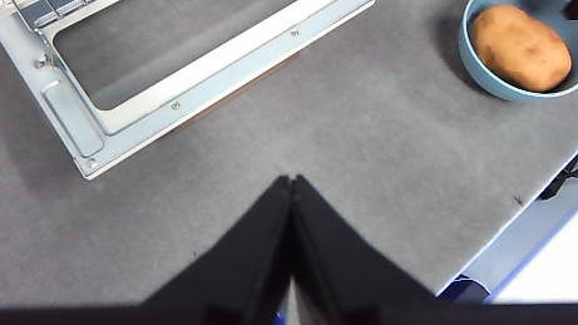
For the fingers to line up with the potato, the hand should shift 19.9 cm to the right.
The potato lies at roughly 50.5 cm from the camera.
